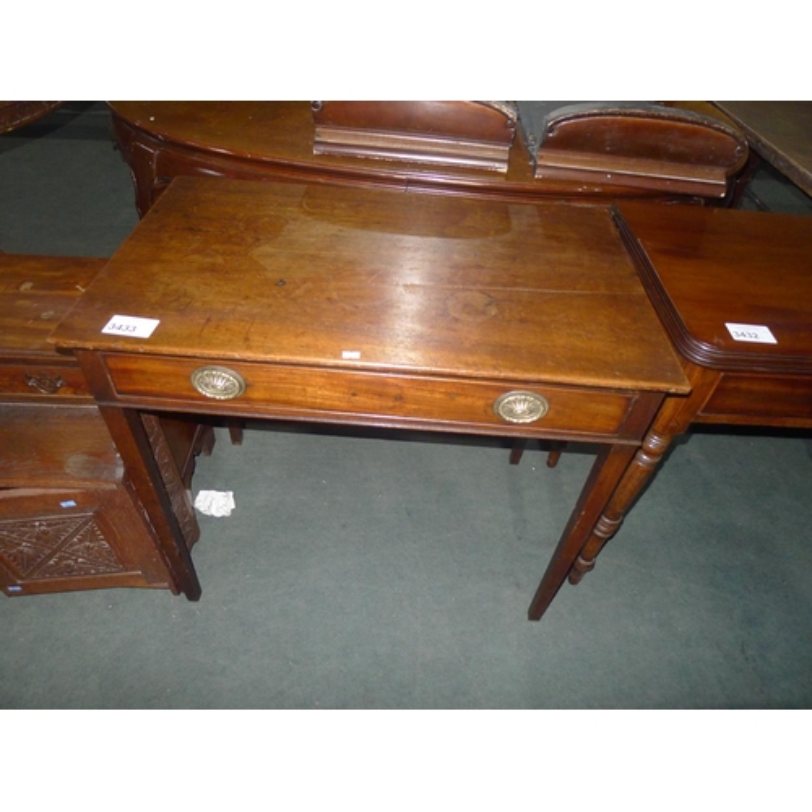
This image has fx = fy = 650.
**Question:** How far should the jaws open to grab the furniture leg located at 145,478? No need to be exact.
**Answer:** My estimate is 42 mm.

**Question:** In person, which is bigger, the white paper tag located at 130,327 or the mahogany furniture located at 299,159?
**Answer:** The mahogany furniture is bigger.

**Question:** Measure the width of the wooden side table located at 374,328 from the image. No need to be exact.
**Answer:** Just about 833 mm.

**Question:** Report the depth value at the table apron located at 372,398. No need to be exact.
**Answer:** About 891 mm from the camera.

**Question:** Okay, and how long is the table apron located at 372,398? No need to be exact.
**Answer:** close to 719 mm

